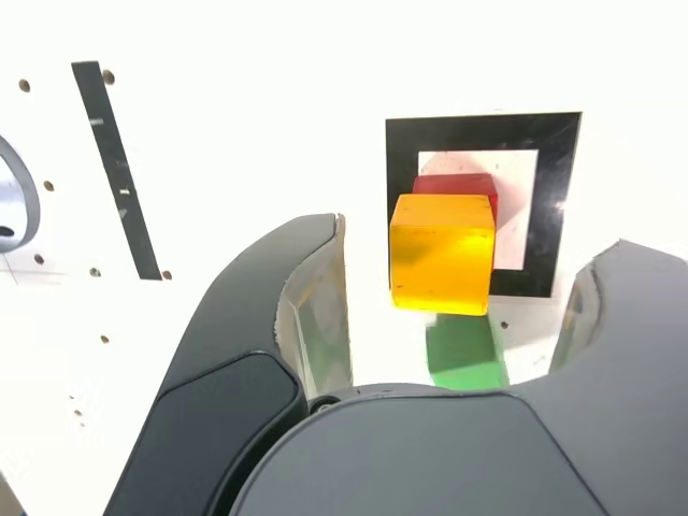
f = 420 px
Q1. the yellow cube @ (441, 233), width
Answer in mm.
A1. 40

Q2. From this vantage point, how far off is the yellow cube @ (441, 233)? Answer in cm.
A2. 16.5

